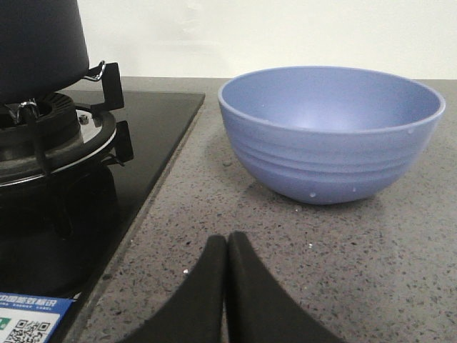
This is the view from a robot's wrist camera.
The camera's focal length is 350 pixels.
the light blue bowl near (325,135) lateral side relative to the gripper: right
the light blue bowl distance from viewpoint: 183 mm
